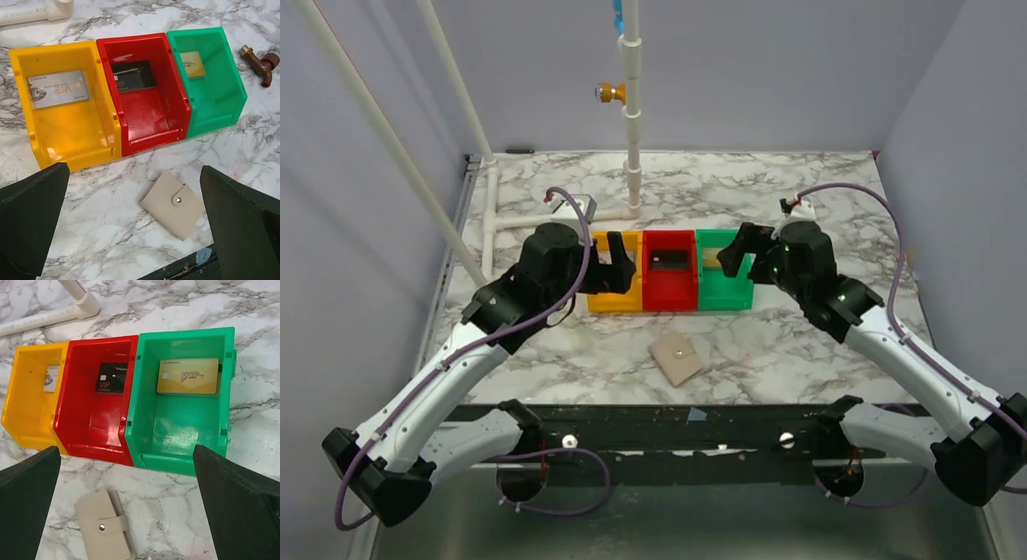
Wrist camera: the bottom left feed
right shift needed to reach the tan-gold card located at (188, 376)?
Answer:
Yes.
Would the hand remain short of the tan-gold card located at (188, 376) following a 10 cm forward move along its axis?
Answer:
Yes.
